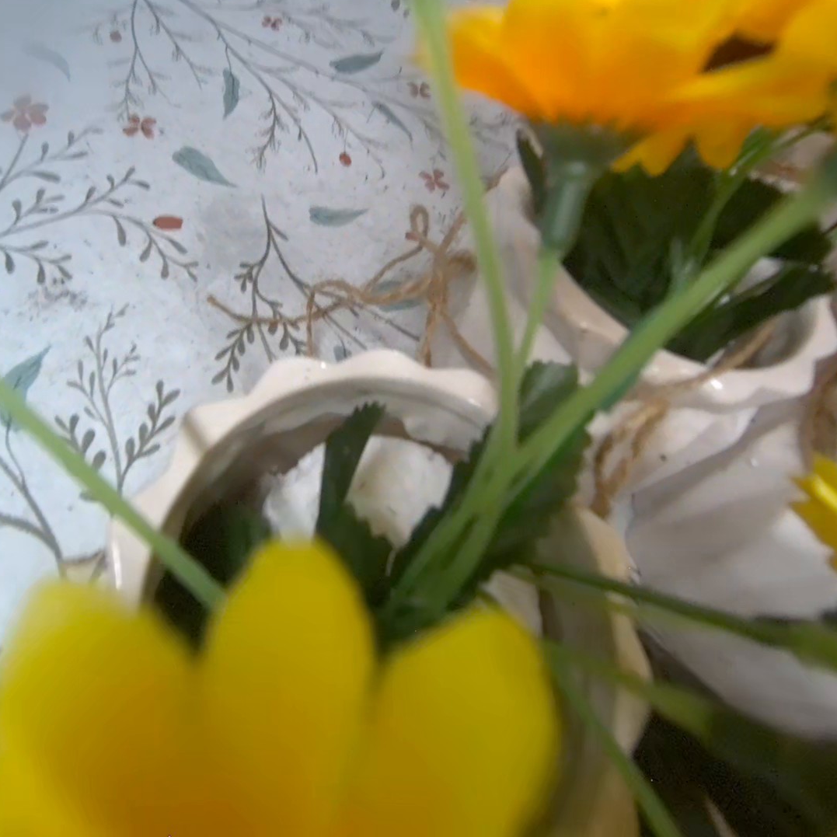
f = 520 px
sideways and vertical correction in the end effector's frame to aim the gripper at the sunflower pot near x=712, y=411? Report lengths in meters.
It's 0.079 meters right and 0.026 meters up.
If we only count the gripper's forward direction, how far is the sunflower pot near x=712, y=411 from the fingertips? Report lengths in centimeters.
About 3.8 centimeters.
